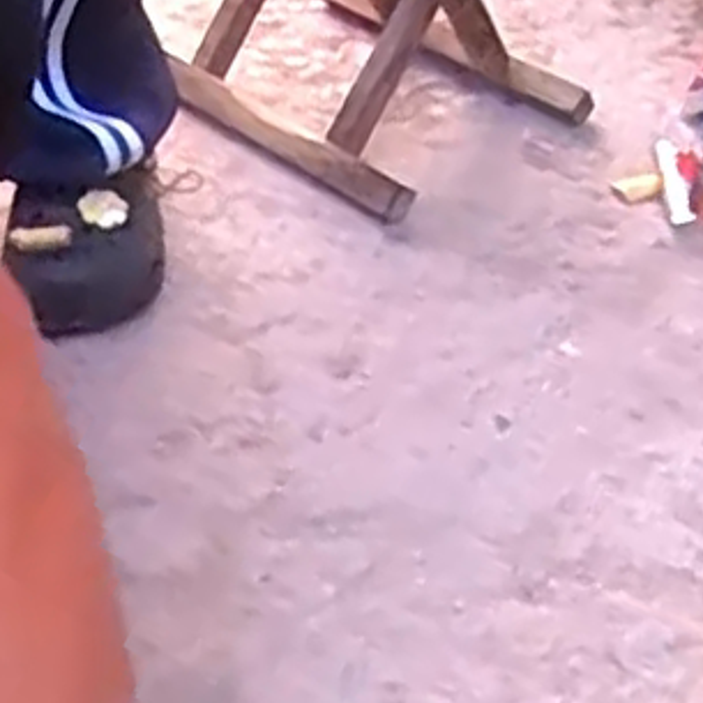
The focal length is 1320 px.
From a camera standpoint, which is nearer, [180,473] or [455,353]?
[180,473]

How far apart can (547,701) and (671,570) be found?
118 mm

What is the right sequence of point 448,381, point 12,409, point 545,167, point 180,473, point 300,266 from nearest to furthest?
point 12,409 → point 180,473 → point 448,381 → point 300,266 → point 545,167

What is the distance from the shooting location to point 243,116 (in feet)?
3.487

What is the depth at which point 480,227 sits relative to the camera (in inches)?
39.01

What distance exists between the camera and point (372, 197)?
97.7 centimetres

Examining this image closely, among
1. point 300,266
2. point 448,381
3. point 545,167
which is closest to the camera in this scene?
point 448,381

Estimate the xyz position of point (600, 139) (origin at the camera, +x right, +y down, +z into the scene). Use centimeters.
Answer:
(20.6, -17.6, 109.6)

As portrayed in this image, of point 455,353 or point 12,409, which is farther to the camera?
point 455,353

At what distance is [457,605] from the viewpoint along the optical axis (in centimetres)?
70.4

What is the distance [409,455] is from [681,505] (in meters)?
0.158

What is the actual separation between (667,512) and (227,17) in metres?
0.589

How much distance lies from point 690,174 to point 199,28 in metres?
0.490

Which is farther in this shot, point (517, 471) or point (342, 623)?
point (517, 471)

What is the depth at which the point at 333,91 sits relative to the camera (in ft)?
3.717

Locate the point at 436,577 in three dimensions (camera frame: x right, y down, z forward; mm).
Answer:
(46, 121, 717)

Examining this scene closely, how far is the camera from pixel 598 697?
0.660 m

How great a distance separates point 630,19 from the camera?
129.1cm

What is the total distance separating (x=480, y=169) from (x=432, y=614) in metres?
0.458

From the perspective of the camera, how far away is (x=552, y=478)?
2.561 ft

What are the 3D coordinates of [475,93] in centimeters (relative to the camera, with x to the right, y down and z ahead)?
(10.7, -22.3, 113.7)

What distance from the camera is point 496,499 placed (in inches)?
30.19

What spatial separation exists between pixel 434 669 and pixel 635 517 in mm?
160
